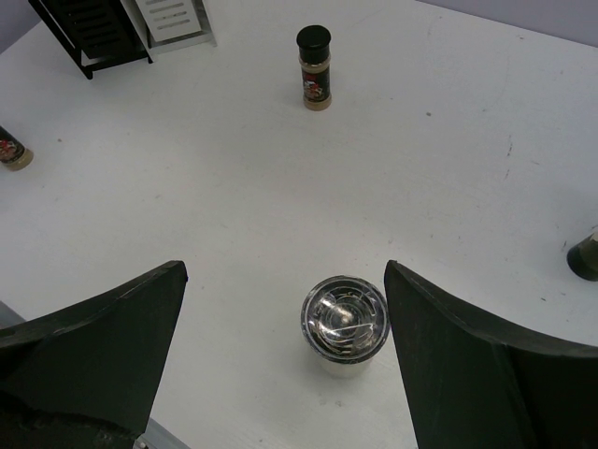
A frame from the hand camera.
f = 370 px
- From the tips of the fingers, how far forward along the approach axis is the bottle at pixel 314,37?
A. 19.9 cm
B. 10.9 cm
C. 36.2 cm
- C
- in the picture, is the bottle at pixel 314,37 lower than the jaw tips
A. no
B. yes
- A
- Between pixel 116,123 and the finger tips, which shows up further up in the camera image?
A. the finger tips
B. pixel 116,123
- B
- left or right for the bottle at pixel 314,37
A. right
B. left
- A
